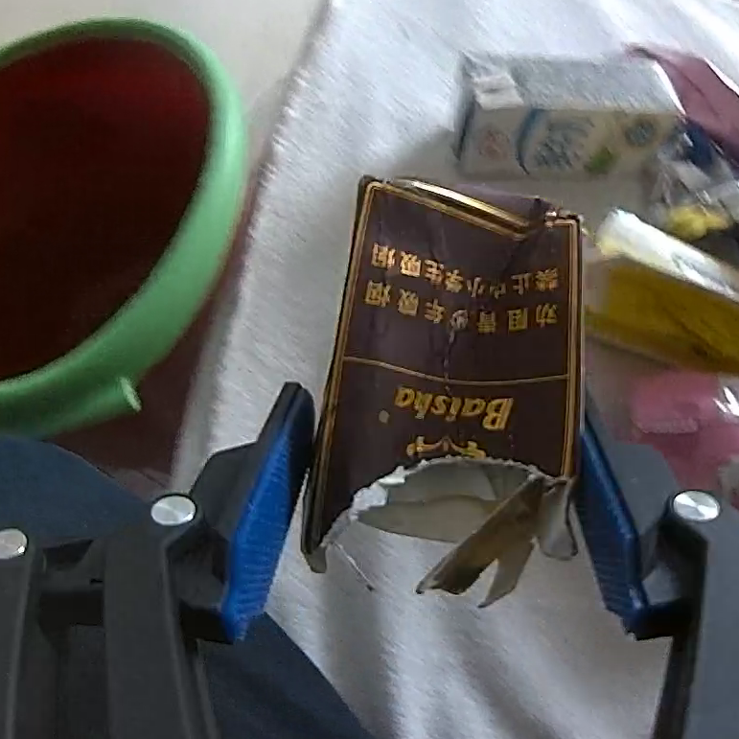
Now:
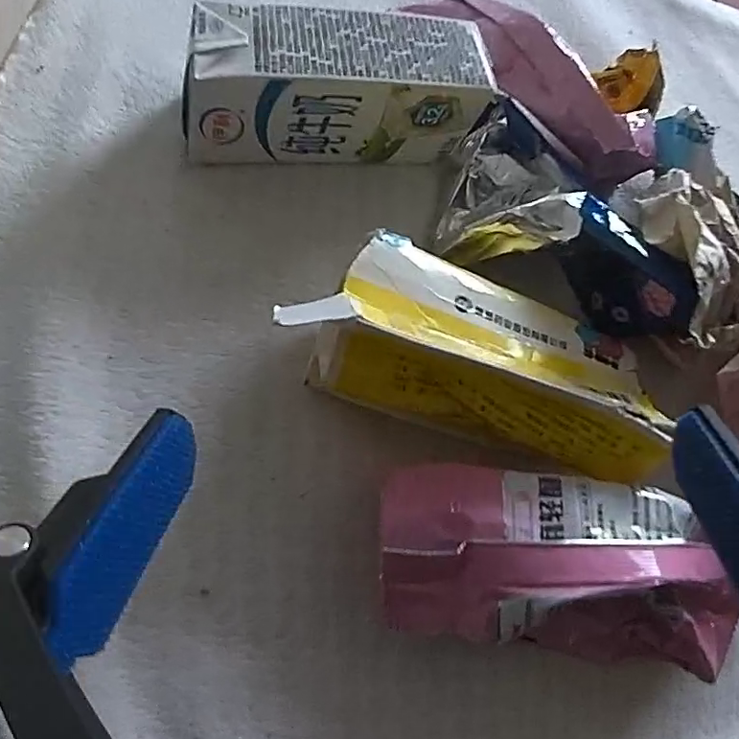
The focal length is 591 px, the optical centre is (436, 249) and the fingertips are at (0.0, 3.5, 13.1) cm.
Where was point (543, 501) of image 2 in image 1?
out of view
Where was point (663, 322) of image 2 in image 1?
out of view
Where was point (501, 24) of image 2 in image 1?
[676, 65]
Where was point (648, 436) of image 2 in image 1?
out of view
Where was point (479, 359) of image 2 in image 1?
[700, 289]
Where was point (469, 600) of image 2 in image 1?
[702, 463]
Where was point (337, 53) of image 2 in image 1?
[574, 89]
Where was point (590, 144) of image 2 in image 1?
out of view
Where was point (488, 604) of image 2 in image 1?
[715, 467]
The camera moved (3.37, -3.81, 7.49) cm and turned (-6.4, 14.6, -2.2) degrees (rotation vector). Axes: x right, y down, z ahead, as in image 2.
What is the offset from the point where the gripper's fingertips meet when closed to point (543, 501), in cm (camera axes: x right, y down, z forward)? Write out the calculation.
Match in image 1: out of view, so can't triangulate
Estimated depth ~ 15.9 cm
Right of the camera ~ 3.1 cm
Down from the camera ~ 7.4 cm
From the fingertips = (right, down, depth) - fingertips = (3.1, 7.4, 15.9) - (0.0, 3.5, 13.1) = (3.1, 3.9, 2.8) cm
Is that point where the fingertips would close? no
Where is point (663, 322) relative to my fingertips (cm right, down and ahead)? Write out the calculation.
Match in image 1: out of view, so can't triangulate
Estimated depth ~ 21.9 cm
Right of the camera ~ 8.9 cm
Down from the camera ~ 2.9 cm
From the fingertips = (right, down, depth) - fingertips = (8.9, 2.9, 21.9) - (0.0, 3.5, 13.1) = (8.9, -0.6, 8.8) cm
Is that point where the fingertips would close? no
